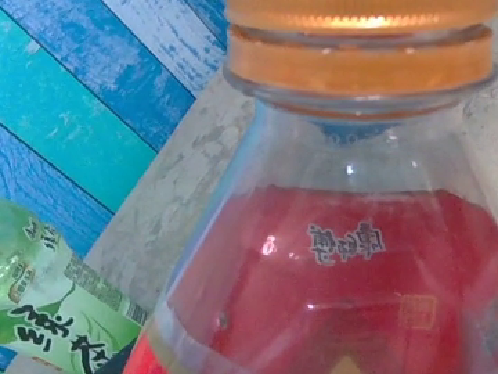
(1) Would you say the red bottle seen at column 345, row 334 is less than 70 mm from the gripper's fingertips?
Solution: Yes.
